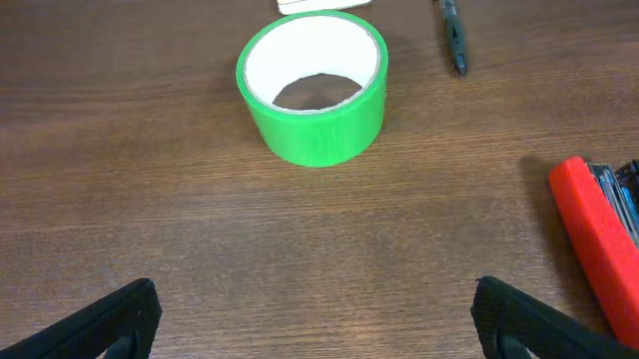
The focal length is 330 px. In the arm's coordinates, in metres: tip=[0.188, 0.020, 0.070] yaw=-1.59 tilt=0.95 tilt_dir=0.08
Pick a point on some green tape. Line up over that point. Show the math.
Green tape: at (314, 43)
Spot straight below the gripper: (338, 319)
Offset right in the picture ≈ -0.011 m
Offset up in the picture ≈ 0.173 m
Picture right, in the arm's axes = (cos(yaw), sin(yaw)) = (cos(-1.59), sin(-1.59)) = (-0.019, -1.000)
Picture up, in the arm's axes = (-sin(yaw), cos(yaw)) = (1.000, -0.019)
Move = offset right × picture right + offset up × picture up = -0.011 × (-0.019, -1.000) + 0.173 × (1.000, -0.019) = (0.173, 0.008) m
Target = tip + move = (0.188, 0.020) + (0.173, 0.008) = (0.361, 0.028) m
Length of the move = √(0.173² + 0.008²) = 0.173 m
Already lined up (within 0.02 m)? 0.173 ≥ 0.02, so no
